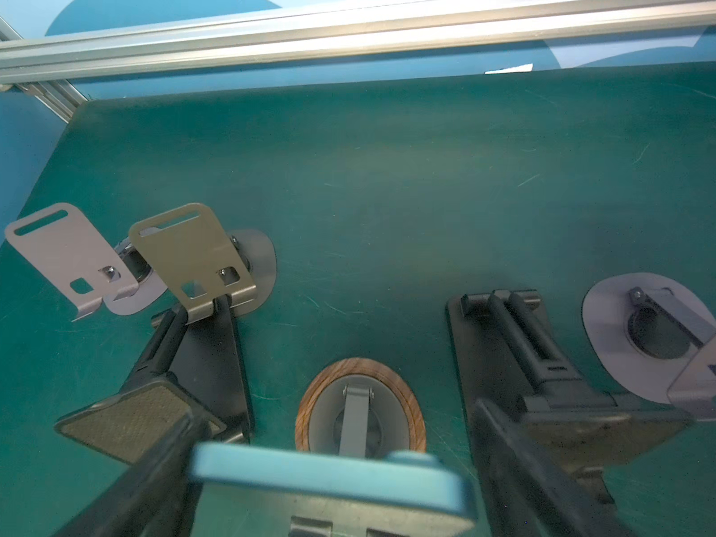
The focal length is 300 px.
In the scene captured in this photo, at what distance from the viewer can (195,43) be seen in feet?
0.891

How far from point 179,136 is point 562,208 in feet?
1.361

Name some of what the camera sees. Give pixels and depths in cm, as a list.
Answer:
- mat [413,186]: 29.2 cm
- phone [321,475]: 7.0 cm

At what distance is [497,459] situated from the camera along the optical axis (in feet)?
0.279

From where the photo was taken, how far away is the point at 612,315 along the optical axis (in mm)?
239

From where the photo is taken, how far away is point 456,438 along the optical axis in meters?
0.223

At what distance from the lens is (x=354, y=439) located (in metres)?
0.191

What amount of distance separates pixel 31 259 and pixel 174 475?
24.9 cm

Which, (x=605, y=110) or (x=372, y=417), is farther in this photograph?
(x=605, y=110)

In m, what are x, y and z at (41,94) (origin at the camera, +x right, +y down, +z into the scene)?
(-0.431, -0.221, 0.361)

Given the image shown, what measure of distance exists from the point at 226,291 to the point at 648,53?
1.494 feet

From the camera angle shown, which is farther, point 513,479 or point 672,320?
point 672,320

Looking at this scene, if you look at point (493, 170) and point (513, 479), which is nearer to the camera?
point (513, 479)

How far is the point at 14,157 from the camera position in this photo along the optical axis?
0.348m

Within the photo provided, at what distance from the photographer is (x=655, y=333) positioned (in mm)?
226

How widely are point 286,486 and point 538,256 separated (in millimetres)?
257

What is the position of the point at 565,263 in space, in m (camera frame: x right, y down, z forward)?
(0.164, -0.005, 0.256)

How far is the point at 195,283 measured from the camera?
228mm
